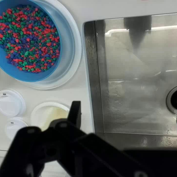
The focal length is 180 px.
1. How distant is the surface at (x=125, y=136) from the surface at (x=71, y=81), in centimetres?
about 36.3 centimetres
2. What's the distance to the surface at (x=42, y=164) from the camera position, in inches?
about 4.5 inches
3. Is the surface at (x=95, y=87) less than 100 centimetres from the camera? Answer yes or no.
yes
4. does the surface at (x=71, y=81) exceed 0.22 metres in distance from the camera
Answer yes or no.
yes
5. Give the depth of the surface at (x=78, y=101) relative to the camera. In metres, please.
about 0.150 metres
